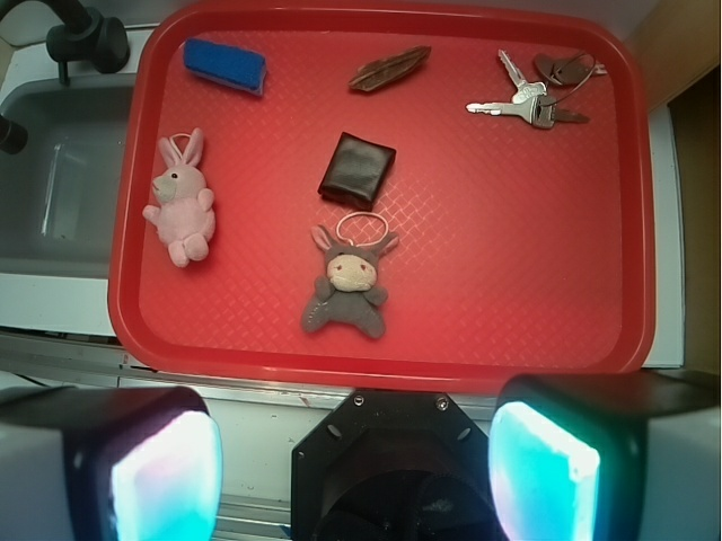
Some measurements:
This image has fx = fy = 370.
### How far off is the textured red plastic tray near (543, 303) from whoever took this picture in mm? Roughly is fine. Return JSON.
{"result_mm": 282}

### What distance separates the spot at pixel (495, 40) from the camera in mm? Roughly is fine. Return JSON.
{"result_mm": 301}

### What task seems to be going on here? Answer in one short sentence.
A robot gripper seems to be getting ready to pick up small items from a tray.

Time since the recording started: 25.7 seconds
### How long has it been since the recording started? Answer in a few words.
25.7 seconds

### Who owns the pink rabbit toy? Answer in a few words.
Can't tell from the photo

### If I drew a straight line from the textured red plastic tray near (543, 303) to the blue rectangular sponge near (226, 65), how long would it be in mm? Roughly is fine. Return JSON.
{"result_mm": 316}

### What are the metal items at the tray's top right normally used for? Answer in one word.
Unlocking

### Estimate how far from the lens the spot near (357, 169) is. (in mm) Roughly is fine. Return JSON.
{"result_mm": 275}

